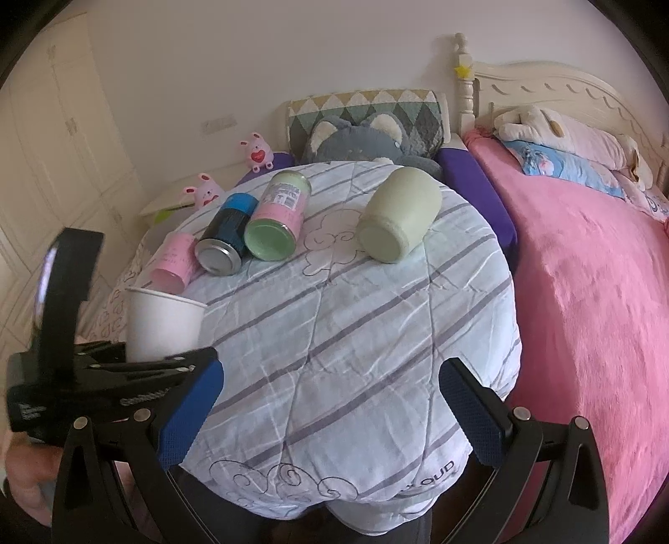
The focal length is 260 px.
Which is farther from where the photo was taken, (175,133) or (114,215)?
(114,215)

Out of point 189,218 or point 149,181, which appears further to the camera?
point 149,181

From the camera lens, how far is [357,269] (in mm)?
279

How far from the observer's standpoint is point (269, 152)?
3.020 feet

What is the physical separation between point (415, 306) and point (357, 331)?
0.197 feet

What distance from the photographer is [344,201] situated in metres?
0.382

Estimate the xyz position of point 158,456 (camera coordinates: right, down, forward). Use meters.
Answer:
(-0.050, 0.050, 0.050)

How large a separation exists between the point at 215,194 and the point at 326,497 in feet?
2.518

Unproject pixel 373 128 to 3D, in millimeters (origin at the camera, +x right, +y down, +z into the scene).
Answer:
(162, -590, 826)

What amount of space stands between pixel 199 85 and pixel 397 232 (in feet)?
5.010

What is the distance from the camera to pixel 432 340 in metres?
0.205

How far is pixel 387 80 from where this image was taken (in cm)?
87.0

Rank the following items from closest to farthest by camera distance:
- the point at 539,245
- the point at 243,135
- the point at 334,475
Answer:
the point at 334,475, the point at 539,245, the point at 243,135

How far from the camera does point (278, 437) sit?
0.173 meters

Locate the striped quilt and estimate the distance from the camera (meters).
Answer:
[355, 335], 0.224 meters

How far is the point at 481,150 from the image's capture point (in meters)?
0.799

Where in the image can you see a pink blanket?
(585, 314)

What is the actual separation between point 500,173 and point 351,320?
810 mm

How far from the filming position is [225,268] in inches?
11.87
